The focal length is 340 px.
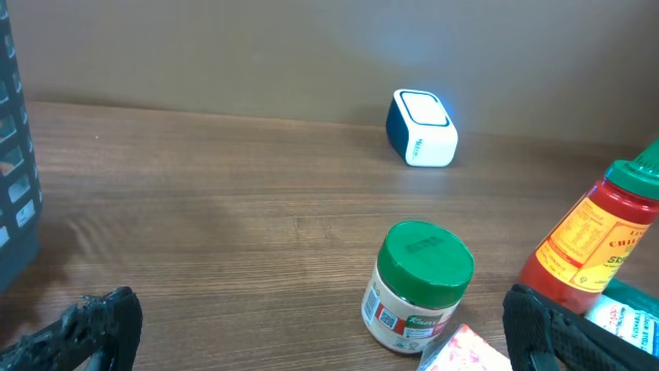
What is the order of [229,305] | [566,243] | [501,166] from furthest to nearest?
[501,166] → [566,243] → [229,305]

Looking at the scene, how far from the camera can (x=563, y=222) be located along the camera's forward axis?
0.305 m

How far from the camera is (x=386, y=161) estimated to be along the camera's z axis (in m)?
0.538

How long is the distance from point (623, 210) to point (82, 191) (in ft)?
1.677

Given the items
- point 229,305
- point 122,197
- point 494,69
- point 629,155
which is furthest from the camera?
point 629,155

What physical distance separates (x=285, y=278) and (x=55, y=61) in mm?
497

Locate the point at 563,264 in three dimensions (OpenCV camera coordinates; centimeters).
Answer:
(21.0, 7.0, 29.7)

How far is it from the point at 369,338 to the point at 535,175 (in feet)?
1.583

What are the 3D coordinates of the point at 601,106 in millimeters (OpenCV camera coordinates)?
(609, -179, 742)

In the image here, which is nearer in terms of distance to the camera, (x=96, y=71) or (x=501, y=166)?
(x=96, y=71)

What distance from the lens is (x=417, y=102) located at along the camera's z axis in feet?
1.826

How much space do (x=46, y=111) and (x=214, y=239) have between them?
1.232 feet

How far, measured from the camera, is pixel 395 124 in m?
0.559

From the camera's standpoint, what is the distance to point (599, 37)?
0.643 m

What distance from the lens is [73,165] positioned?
391 mm

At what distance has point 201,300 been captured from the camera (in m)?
0.272

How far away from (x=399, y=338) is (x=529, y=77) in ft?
2.084

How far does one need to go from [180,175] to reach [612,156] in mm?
883

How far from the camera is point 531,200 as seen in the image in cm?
51.0

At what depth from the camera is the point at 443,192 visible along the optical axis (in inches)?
19.12

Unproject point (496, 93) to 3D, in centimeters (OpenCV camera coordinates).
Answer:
(33.6, -18.9, 67.1)

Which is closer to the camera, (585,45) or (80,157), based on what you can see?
(80,157)

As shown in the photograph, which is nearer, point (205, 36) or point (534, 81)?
point (205, 36)
